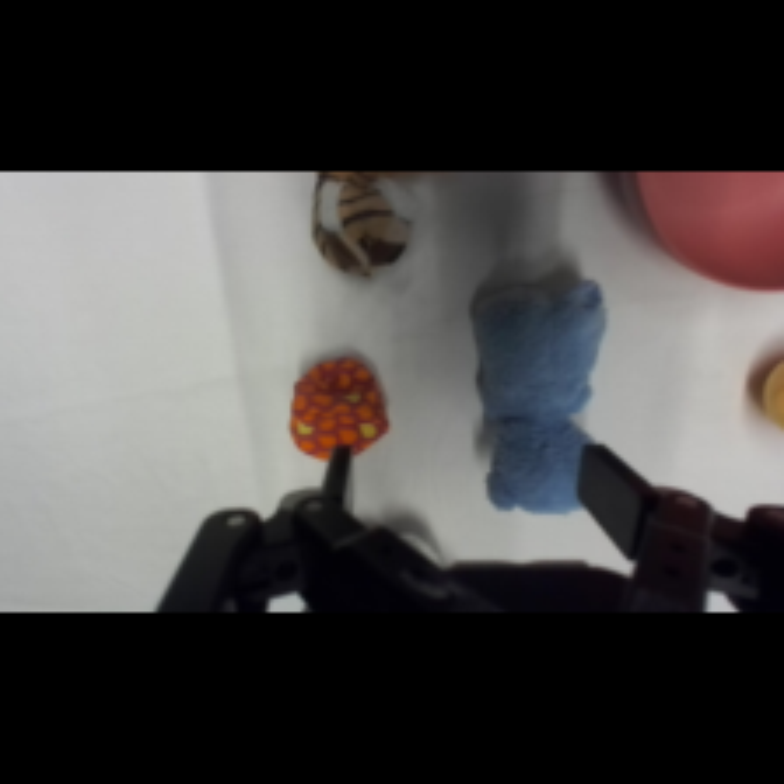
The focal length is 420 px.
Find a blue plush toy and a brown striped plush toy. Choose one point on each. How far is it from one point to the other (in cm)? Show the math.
Blue plush toy: at (537, 390), depth ~ 26.0 cm
Brown striped plush toy: at (362, 218), depth ~ 23.2 cm
Difference in the image plane ~ 14.1 cm
Depth difference = 26.0 - 23.2 = 2.8 cm
Straight-line distance = sqrt(difference in the image plane**2 + depth difference**2) = sqrt(14.1**2 + 2.8**2) = 14.4 cm
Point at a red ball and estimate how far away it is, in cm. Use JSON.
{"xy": [337, 407], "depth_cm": 28.7}
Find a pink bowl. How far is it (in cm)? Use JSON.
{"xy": [719, 218], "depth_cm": 26.6}
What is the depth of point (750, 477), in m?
0.334
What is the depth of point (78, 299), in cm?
30.5
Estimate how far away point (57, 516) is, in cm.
37.1
